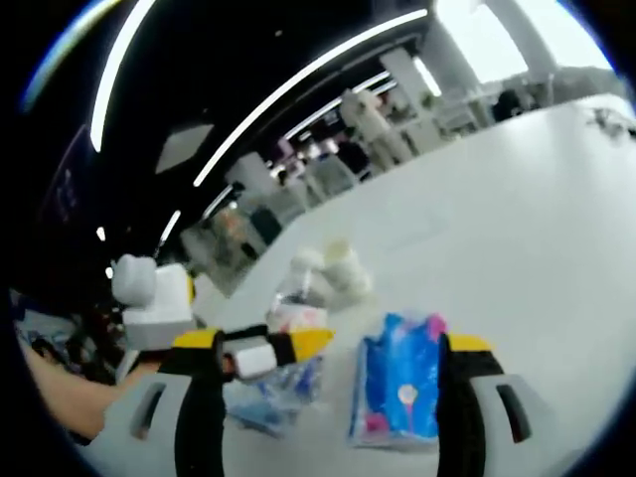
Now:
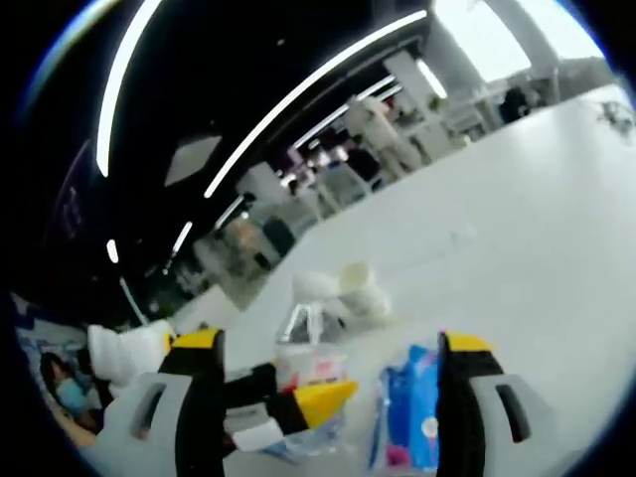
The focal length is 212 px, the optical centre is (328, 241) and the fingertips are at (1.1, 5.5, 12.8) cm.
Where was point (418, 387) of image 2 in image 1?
[395, 354]
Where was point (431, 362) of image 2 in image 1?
[408, 331]
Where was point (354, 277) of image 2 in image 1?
[336, 252]
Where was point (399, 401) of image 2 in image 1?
[377, 370]
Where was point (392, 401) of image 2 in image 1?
[369, 371]
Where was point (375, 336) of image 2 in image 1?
[355, 311]
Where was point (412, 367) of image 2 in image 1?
[389, 335]
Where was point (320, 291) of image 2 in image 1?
[307, 260]
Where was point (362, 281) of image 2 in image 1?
[343, 254]
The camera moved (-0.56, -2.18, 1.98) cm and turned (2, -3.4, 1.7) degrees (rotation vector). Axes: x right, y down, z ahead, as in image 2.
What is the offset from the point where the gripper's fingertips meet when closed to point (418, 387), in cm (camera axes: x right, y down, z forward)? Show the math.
Same point in image 1: (395, 354)
Lens distortion: too large to triangulate
Depth by eye ≈ 14.5 cm
Right of the camera ≈ 8.2 cm
Down from the camera ≈ 13.2 cm
From the fingertips = (right, down, depth) - fingertips = (8.2, 13.2, 14.5) - (1.1, 5.5, 12.8) = (7.1, 7.7, 1.7) cm
Between the fingers? no
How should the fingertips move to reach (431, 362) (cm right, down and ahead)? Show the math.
Same point in image 1: (408, 331)
Lens distortion: too large to triangulate
Depth by eye ≈ 16.6 cm
Right of the camera ≈ 10.2 cm
Down from the camera ≈ 12.0 cm
From the fingertips = (right, down, depth) - fingertips = (10.2, 12.0, 16.6) - (1.1, 5.5, 12.8) = (9.1, 6.5, 3.8) cm
Between the fingers? no
